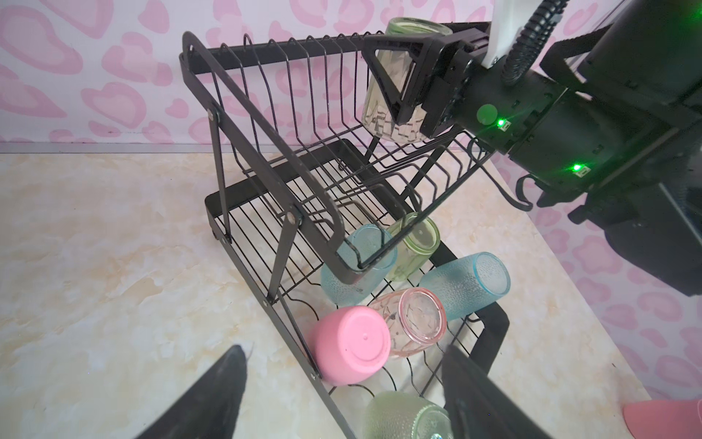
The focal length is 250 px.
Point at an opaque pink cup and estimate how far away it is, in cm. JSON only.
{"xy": [349, 337], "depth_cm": 23.9}
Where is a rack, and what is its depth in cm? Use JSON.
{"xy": [344, 168], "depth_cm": 50.5}
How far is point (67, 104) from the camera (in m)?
0.353
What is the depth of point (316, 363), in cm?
27.1
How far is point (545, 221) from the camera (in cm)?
68.3
